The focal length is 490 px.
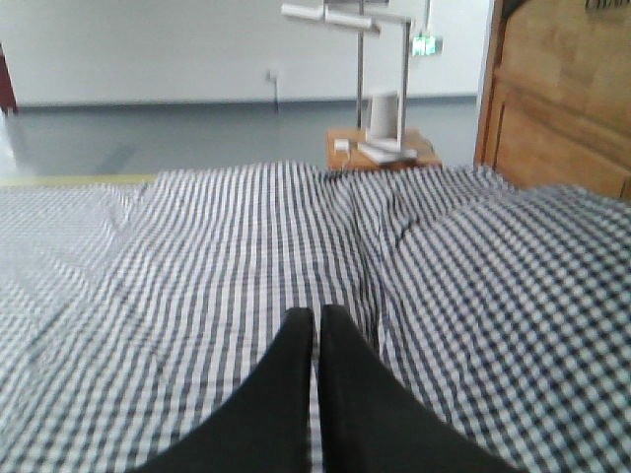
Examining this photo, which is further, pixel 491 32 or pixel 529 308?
pixel 491 32

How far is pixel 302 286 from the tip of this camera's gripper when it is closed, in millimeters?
718

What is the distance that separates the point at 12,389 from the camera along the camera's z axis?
0.751 metres

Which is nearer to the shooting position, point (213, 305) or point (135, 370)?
point (135, 370)

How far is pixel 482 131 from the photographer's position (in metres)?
1.577

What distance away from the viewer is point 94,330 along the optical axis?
766 mm

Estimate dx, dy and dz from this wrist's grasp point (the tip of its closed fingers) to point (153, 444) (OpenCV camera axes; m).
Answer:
(-0.183, 0.221, 0.431)

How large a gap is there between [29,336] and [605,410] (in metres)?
0.897

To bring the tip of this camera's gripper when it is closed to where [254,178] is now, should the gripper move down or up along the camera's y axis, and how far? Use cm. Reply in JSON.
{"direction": "up", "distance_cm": 14.5}

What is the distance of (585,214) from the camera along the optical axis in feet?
2.627

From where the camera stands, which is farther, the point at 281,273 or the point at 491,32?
the point at 491,32

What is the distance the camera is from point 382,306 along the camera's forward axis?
85.8 centimetres

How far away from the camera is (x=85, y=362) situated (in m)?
0.694

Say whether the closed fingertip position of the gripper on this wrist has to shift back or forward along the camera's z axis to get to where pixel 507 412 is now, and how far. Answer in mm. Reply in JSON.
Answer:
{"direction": "forward", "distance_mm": 507}

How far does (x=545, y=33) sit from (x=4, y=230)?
4.651 ft

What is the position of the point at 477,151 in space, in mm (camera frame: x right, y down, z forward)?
(537, -233, 1639)

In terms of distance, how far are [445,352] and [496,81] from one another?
0.991m

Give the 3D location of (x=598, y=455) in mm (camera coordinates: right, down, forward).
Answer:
(314, 262, 548)

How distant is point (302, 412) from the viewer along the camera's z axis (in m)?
0.076

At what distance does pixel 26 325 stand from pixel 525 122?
122.7 cm

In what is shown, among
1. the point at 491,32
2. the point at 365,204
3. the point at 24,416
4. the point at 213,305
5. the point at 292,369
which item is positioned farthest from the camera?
the point at 491,32

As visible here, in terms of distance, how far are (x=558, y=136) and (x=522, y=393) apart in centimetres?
70.7

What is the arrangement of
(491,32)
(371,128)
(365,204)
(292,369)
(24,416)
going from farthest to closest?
(371,128)
(491,32)
(365,204)
(24,416)
(292,369)

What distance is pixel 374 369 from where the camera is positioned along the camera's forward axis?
0.088 metres

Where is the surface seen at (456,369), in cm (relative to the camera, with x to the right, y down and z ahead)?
(20.2, 21.4, 70.9)

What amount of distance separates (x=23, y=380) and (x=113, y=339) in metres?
0.169

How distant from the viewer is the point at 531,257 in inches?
29.89
